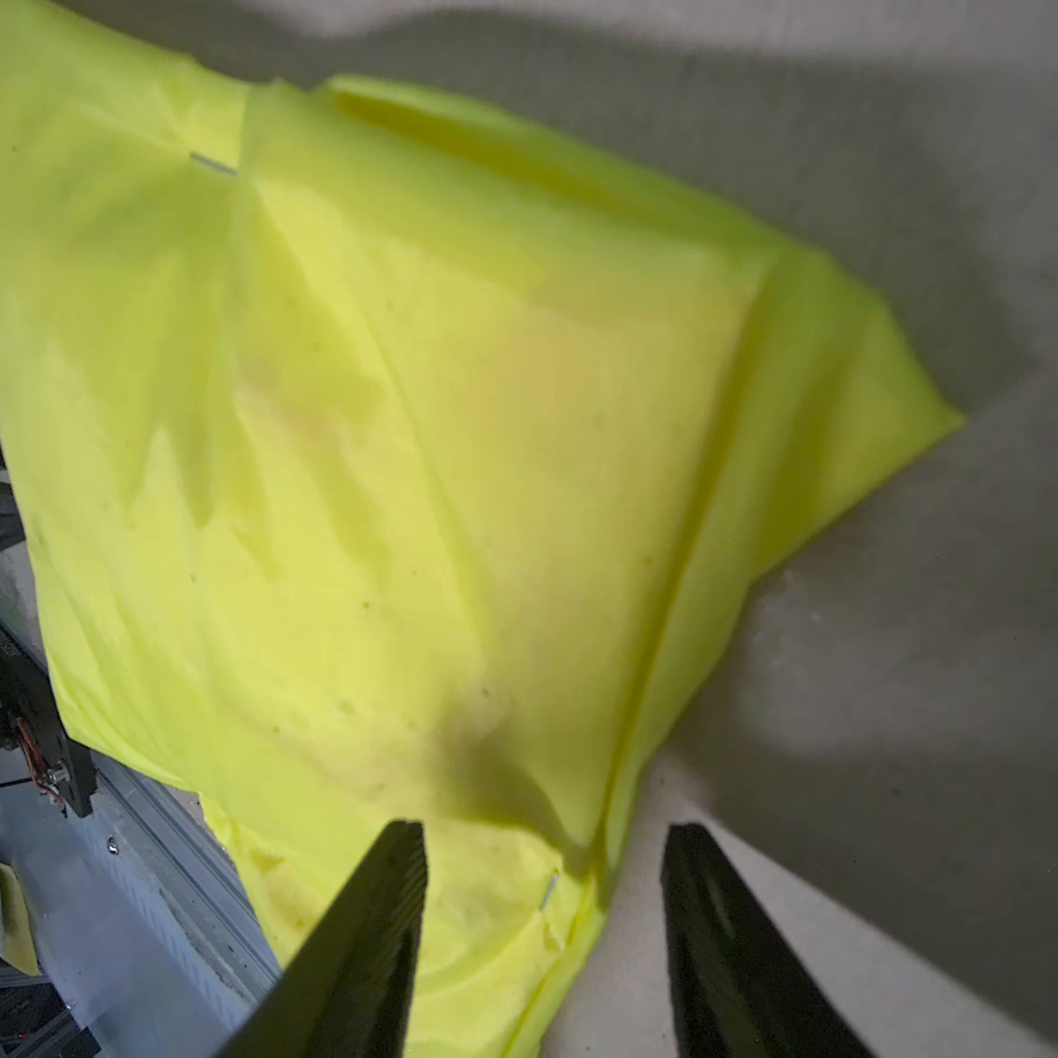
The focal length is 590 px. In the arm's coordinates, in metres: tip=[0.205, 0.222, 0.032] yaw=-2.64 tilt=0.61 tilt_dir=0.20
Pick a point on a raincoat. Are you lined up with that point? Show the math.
Raincoat: at (395, 440)
Going straight down, the gripper lands at: (578, 826)
Gap right in the picture ≈ -0.024 m
Gap up in the picture ≈ 0.062 m
Picture right, in the arm's axes = (cos(yaw), sin(yaw)) = (cos(-2.64), sin(-2.64)) = (-0.877, -0.481)
Picture up, in the arm's axes = (-sin(yaw), cos(yaw)) = (0.481, -0.877)
Move = gap right · picture right + gap up · picture up = -0.024 · (-0.877, -0.481) + 0.062 · (0.481, -0.877) = (0.051, -0.043) m
Goal = tip + move = (0.205, 0.222) + (0.051, -0.043) = (0.256, 0.179) m
Distance to move = √(0.051² + (-0.043)²) = 0.067 m
Lined up (within 0.02 m)? 0.067 ≥ 0.02, so no
